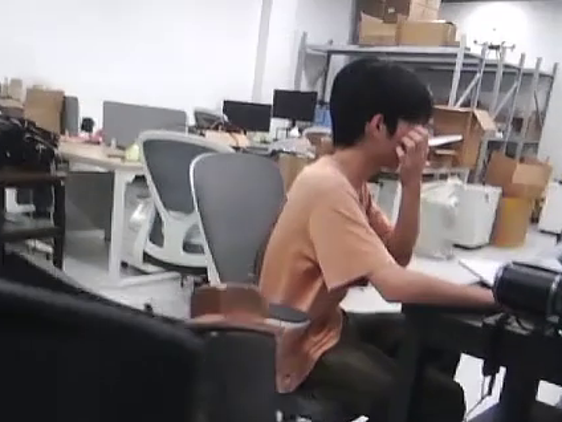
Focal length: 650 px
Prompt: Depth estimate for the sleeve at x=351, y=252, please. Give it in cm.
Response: About 144.8 cm.

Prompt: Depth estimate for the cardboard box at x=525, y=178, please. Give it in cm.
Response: About 621.3 cm.

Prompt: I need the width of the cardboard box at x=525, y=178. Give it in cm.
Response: 34.1 cm

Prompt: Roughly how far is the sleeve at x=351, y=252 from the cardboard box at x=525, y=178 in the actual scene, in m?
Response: Around 5.486 m, point to point.

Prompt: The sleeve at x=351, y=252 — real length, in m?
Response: My estimate is 0.194 m.

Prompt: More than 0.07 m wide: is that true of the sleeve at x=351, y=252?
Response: yes

